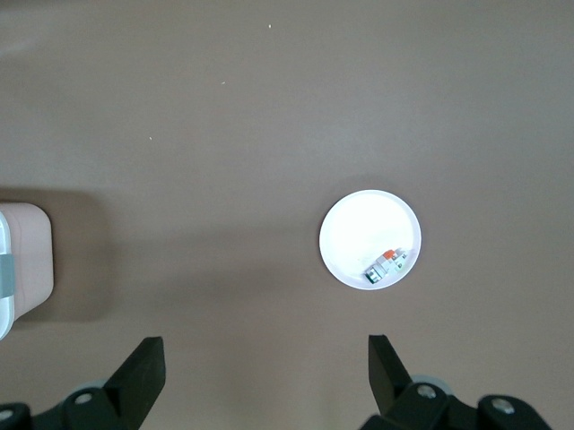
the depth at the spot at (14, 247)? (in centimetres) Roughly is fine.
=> 53
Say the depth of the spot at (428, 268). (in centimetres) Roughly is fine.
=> 65
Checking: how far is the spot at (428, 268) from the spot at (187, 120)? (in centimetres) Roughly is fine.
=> 52
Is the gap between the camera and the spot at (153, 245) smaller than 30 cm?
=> No
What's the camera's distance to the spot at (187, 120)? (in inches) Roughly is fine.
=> 25
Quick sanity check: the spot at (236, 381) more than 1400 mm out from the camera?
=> No
